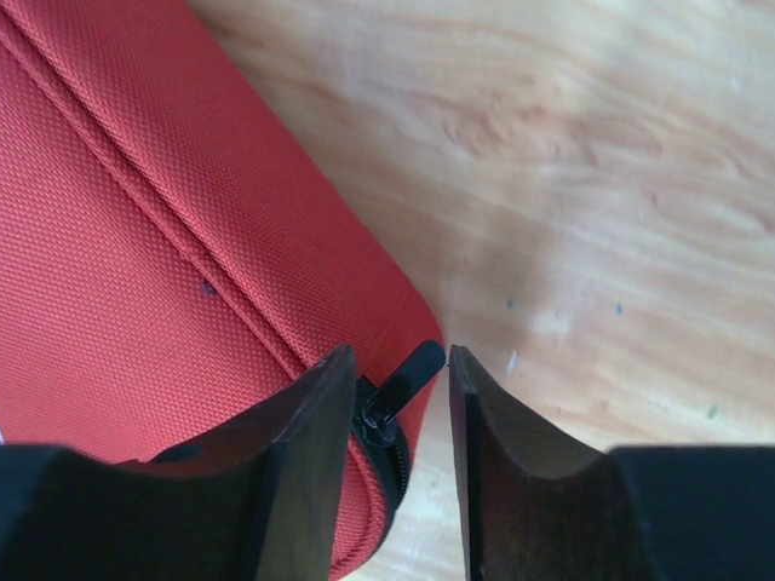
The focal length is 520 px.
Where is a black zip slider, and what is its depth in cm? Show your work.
Location: (423, 363)
Opposite edges: (367, 442), (431, 341)
Apparent size = √((431 − 367)² + (442 − 341)²) = 120 px
Physical size ≈ 3.9 cm
Distance from the camera = focal length × physical size ÷ apparent size = 520 × 3.9 ÷ 120 = 16.9 cm
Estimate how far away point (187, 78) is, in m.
0.164
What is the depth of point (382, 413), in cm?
15.8
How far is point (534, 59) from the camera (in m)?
0.191
